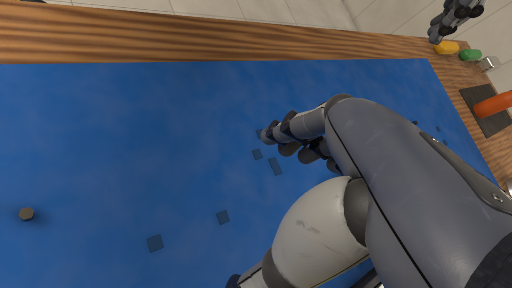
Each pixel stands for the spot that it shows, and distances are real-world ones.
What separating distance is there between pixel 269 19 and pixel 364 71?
132.6 cm

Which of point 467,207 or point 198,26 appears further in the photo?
point 198,26

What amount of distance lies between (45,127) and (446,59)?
1.311 meters

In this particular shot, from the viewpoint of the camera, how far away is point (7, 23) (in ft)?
1.153

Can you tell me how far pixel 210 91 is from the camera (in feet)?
1.506

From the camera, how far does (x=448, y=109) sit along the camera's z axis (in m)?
0.937

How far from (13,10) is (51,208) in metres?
0.253

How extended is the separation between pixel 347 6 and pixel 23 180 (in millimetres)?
2742

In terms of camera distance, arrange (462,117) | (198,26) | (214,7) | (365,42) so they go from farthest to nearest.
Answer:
(214,7), (462,117), (365,42), (198,26)

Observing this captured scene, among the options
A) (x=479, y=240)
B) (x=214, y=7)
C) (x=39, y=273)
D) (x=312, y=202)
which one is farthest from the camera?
(x=214, y=7)

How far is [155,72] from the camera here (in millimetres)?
420

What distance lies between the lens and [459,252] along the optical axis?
0.065m

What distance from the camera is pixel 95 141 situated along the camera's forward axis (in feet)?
1.122

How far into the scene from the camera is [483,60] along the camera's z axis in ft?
4.269

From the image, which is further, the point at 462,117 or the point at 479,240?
the point at 462,117

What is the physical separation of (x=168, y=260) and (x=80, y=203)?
4.43 inches

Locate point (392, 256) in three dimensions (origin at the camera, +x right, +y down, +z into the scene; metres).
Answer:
(0.035, 0.029, 0.076)

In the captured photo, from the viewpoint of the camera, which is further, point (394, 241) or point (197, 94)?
point (197, 94)

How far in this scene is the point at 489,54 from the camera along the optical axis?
1862mm

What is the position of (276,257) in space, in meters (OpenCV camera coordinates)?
(0.008, 0.044, 0.114)

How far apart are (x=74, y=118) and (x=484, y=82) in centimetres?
156.8

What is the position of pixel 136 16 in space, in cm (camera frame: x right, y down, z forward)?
(-18.3, -19.5, 45.4)

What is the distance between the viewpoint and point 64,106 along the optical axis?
33.9 cm
